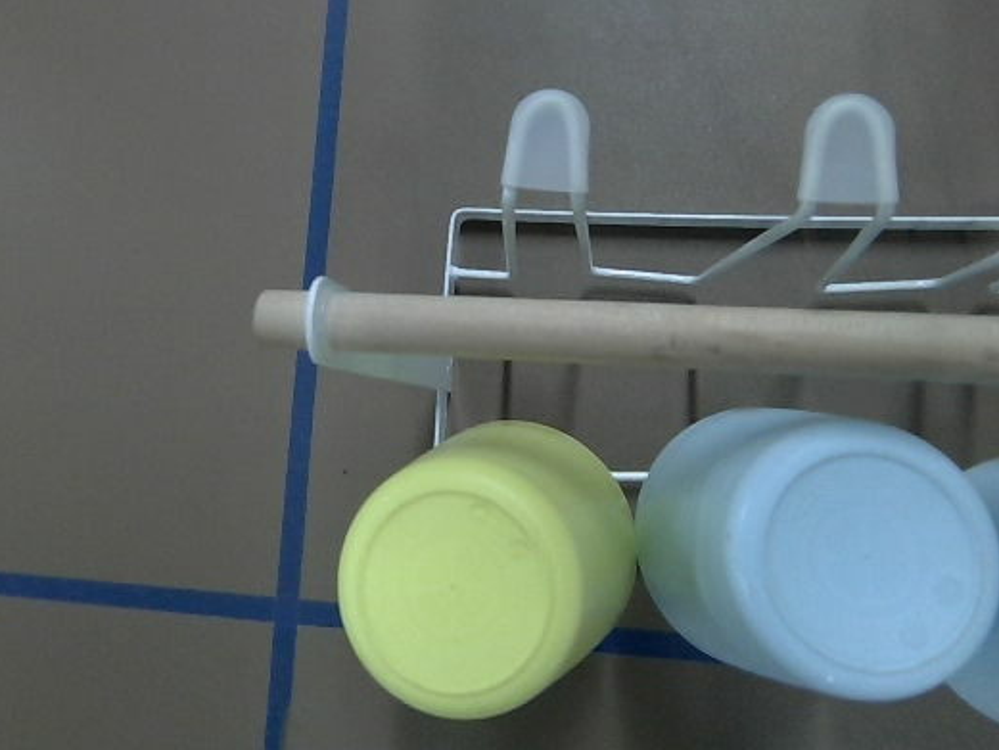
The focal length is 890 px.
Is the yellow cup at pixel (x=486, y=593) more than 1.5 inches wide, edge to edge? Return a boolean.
true
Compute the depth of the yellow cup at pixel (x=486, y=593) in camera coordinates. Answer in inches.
7.7
